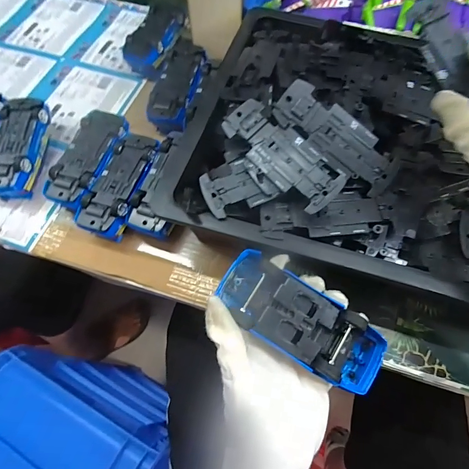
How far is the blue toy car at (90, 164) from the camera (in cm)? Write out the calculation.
Endpoints: (114, 114), (55, 202)
Physical size ≈ 13.1 cm
Size in pixels = √((114 − 55)² + (202 − 114)²) = 106 px
Focal length ≈ 330 px
Distance = focal length × physical size / size in pixels = 330 × 13.1 / 106 = 40.8 cm
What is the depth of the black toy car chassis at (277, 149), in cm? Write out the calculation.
Endpoints: (227, 117), (327, 203)
Physical size ≈ 12.3 cm
Size in pixels = √((327 − 227)² + (203 − 117)²) = 132 px
Distance = focal length × physical size / size in pixels = 330 × 12.3 / 132 = 30.8 cm
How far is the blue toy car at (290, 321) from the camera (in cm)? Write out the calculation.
Endpoints: (225, 274), (380, 368)
Physical size ≈ 13.9 cm
Size in pixels = √((380 − 225)² + (368 − 274)²) = 181 px
Distance = focal length × physical size / size in pixels = 330 × 13.9 / 181 = 25.3 cm
